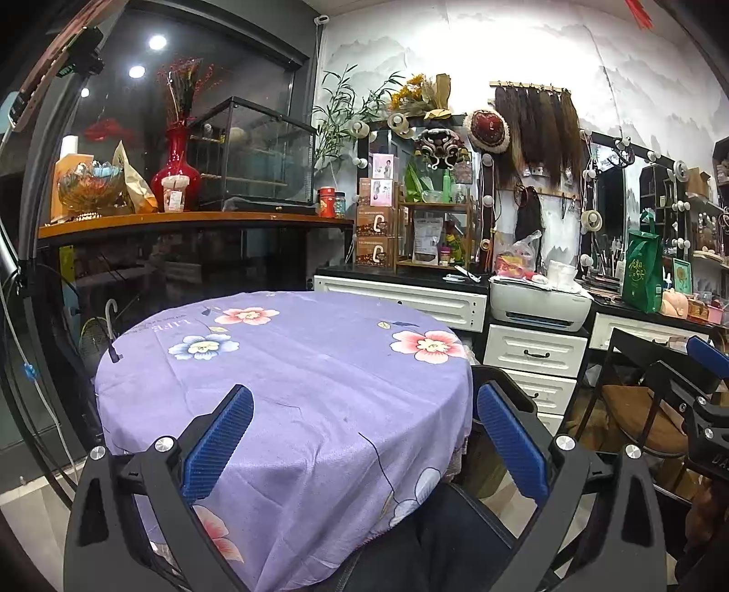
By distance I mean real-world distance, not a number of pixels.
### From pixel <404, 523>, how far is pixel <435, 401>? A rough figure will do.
approx 22 cm

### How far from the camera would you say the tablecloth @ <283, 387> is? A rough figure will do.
The depth is 36 cm.

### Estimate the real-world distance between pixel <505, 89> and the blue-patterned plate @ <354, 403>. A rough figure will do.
No blue-patterned plate in view, so I can't say.

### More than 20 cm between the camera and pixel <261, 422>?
Yes.

